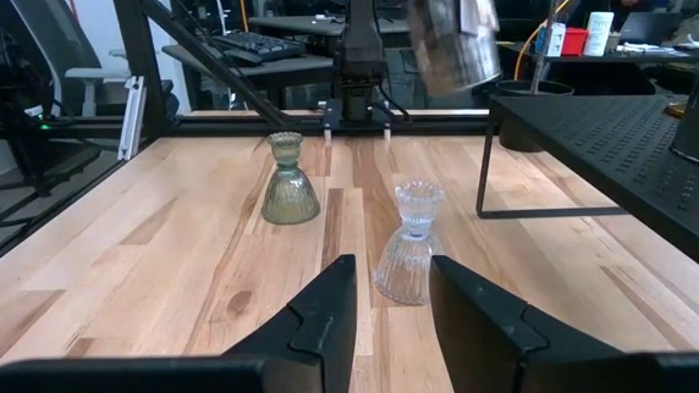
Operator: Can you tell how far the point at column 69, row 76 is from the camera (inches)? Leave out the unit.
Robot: 68.0
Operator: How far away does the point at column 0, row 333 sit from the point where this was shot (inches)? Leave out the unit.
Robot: 12.2
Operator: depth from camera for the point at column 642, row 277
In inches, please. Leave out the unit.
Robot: 14.1
